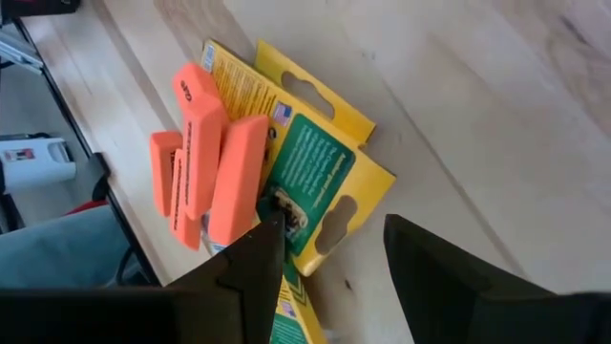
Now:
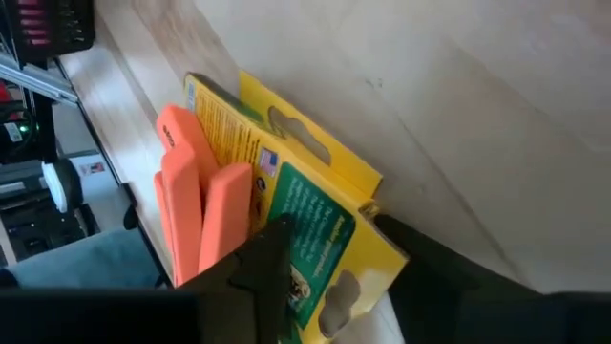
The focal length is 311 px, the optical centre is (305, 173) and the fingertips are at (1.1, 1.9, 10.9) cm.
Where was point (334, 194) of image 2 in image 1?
[339, 136]
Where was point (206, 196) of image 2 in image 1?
[225, 140]
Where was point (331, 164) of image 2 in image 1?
[334, 117]
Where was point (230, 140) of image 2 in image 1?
[245, 97]
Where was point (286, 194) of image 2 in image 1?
[296, 140]
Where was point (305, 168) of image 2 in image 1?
[316, 117]
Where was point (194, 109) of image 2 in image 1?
[211, 70]
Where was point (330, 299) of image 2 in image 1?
[327, 223]
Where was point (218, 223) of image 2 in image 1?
[239, 159]
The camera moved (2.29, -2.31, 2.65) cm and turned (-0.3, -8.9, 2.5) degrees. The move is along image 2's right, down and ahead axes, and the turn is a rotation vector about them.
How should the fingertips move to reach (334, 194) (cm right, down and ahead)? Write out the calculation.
Match in image 1: (339, 136)
Lens distortion: small
With the camera's turn undone = (339, 136) rotated by (0.3, 8.9, -2.5) degrees = (387, 131)
Parallax in y = 131 - 194 = -63 px
Pixels from centre = 131 - 173 = -42 px
Depth = (focal length * move down - pixels from centre * move ahead) / parallax = (311 * (-2.31) - (-42) * 2.65) / (-63) = (-718.41 - (-111.3)) / (-63) = -607.11 / (-63) = 9.6 cm
Right of the camera = (x - centre x) * depth / focal length = (334 - 305) * 9.6 / 311 = 0.9 cm
Down from the camera = (y - centre y) * depth / focal length = (194 - 173) * 9.6 / 311 = 0.6 cm
Offset = (right, down, depth) - fingertips = (0.9, 0.6, 9.6) - (1.1, 1.9, 10.9) = (-0.2, -1.3, -1.3) cm
Is that point where the fingertips would close? maybe
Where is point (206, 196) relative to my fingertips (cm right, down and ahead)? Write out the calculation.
Match in image 1: (225, 140)
Lens distortion: small
With the camera's turn undone = (225, 140) rotated by (0.3, 8.9, -2.5) degrees = (274, 142)
Parallax in x = 274 - 206 = 68 px
Pixels from centre = 274 - 305 = -31 px
Depth = (focal length * move right - pixels from centre * move ahead) / parallax = (311 * 2.29 - (-31) * 2.65) / 68 = (712.19 - (-82.15)) / 68 = 794.34 / 68 = 11.7 cm
Right of the camera = (x - centre x) * depth / focal length = (206 - 305) * 11.7 / 311 = -3.7 cm
Down from the camera = (y - centre y) * depth / focal length = (196 - 173) * 11.7 / 311 = 0.9 cm
Offset = (right, down, depth) - fingertips = (-3.7, 0.9, 11.7) - (1.1, 1.9, 10.9) = (-4.8, -1.0, 0.8) cm
Is that point where the fingertips would close? maybe
